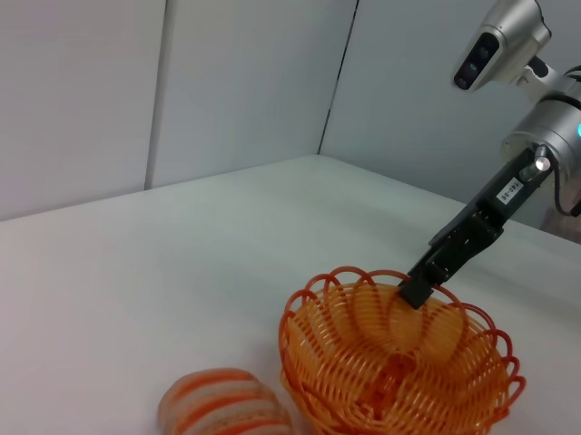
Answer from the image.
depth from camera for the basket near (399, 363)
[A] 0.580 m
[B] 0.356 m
B
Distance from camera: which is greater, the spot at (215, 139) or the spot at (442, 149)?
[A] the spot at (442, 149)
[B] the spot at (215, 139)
A
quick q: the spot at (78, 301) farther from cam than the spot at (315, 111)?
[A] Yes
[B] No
B
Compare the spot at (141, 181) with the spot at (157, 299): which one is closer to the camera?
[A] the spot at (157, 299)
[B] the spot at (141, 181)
A
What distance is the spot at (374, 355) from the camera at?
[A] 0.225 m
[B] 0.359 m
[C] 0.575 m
B
